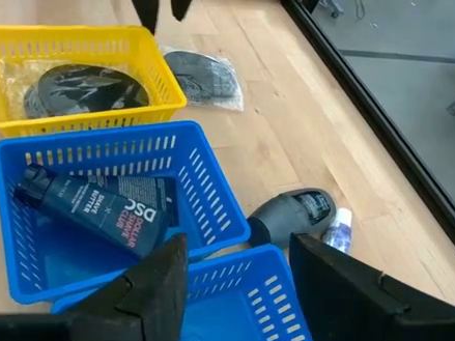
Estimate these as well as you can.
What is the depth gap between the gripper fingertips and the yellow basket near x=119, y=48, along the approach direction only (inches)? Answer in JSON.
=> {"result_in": 10.7}
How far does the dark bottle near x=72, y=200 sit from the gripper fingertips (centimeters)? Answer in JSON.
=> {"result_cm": 14.7}
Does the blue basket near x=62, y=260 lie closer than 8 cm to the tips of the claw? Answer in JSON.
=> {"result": false}
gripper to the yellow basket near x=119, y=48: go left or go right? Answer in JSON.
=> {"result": "left"}
